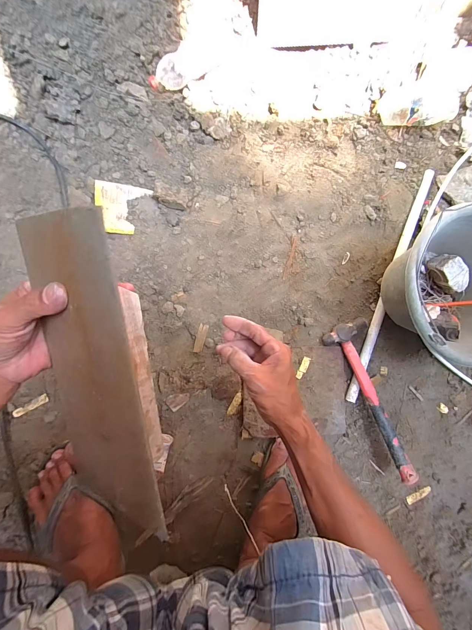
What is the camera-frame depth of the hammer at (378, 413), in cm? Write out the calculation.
Edges: (354, 321), (408, 484)
Real span across the line of sight: about 34.0 cm
Span in pixels = sqrt((408 - 354)^2 + (484 - 321)^2) = 172 px
Focal length: about 300 px
Distance from the camera = focal length * real span / span in pixels = 300 * 34.0 / 172 = 59.3 cm
